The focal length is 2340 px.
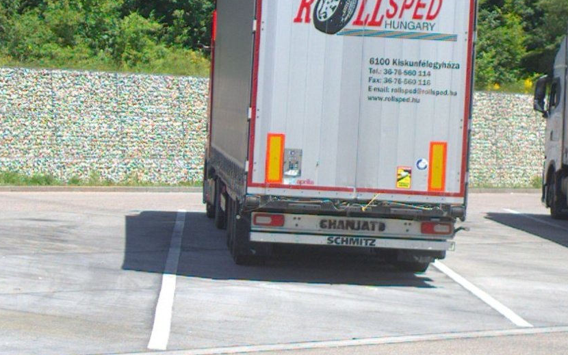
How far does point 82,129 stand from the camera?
53.1m

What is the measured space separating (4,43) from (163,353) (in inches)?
1400

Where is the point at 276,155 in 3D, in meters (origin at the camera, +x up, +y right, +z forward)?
(0.25, -0.09, 26.82)

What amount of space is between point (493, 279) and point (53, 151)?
25298 mm

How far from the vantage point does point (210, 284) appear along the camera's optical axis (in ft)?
84.2

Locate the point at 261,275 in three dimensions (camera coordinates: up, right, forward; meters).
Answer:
(-1.14, -0.27, 27.41)

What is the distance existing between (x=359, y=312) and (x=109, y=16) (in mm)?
35109

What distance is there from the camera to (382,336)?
68.9ft

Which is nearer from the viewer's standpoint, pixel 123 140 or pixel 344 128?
pixel 344 128

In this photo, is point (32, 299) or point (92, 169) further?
point (92, 169)

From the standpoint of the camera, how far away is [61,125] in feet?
173

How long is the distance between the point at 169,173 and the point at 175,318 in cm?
3316

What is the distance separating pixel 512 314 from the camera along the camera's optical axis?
23.7m

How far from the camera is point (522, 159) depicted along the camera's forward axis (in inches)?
2553

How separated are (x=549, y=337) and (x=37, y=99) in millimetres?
32109

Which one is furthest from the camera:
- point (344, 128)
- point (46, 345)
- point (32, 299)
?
point (344, 128)

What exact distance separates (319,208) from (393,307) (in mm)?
3081

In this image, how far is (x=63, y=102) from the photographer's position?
52898 mm

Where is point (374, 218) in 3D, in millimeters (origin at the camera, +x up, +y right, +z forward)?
(-466, 1043, 26974)

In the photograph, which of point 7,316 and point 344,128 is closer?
point 7,316

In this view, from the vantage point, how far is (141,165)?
54.3 metres

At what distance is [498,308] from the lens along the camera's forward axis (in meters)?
24.5

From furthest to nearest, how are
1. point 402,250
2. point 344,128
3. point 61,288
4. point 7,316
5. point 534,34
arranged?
point 534,34
point 402,250
point 344,128
point 61,288
point 7,316
